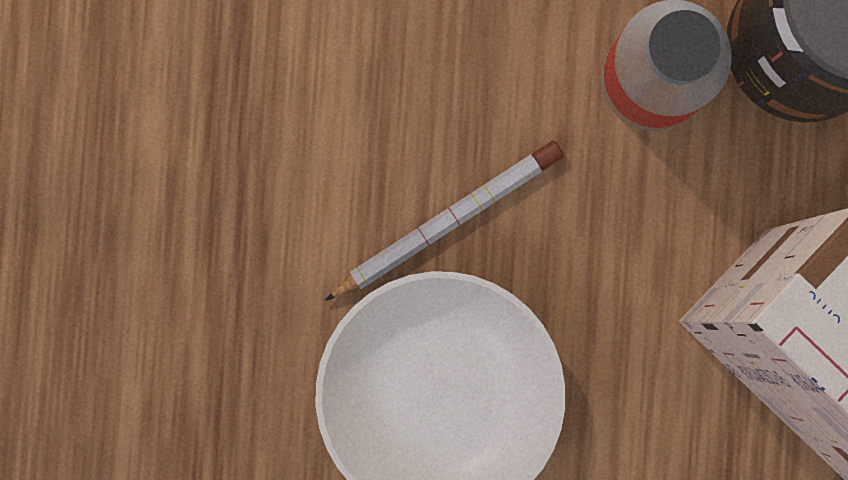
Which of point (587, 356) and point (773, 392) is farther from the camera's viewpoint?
point (587, 356)

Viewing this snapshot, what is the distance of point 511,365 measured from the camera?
893 mm

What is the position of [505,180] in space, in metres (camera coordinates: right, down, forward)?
(0.038, -0.028, 0.894)

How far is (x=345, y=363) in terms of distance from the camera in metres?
0.89

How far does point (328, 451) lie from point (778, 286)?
0.25 m

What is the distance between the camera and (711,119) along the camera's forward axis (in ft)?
2.97

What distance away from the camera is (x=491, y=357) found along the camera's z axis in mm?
896

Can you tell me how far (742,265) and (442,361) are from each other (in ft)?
0.48

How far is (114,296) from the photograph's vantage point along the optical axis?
901 millimetres

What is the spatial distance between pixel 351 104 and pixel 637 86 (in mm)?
151

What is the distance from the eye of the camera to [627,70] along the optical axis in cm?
82.4

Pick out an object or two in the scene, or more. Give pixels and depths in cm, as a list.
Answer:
- pencil (450,219): 89.3 cm
- bowl (440,384): 89.5 cm

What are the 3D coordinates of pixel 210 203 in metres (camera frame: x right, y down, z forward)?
(-0.101, -0.017, 0.903)

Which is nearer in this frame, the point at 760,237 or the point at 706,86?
the point at 706,86

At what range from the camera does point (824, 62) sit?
760 mm

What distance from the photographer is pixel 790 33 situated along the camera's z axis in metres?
0.77

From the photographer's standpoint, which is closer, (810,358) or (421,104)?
(810,358)

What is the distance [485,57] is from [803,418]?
0.23 metres
